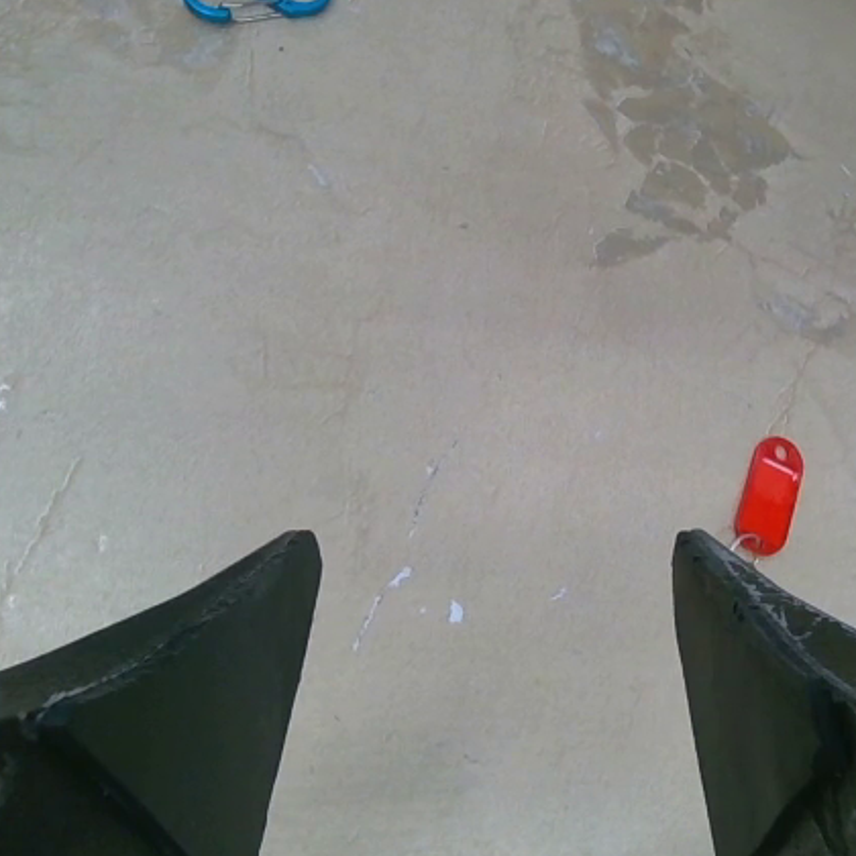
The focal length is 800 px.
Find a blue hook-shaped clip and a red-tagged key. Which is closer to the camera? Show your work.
Blue hook-shaped clip: pixel (272, 3), depth ≈ 27.7 cm
Red-tagged key: pixel (769, 496), depth ≈ 30.7 cm
Compare the depths: 27.7 < 30.7
Closer to the camera: blue hook-shaped clip
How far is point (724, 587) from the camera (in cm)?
11.1
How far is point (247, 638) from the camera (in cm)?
10.9
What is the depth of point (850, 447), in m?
0.330
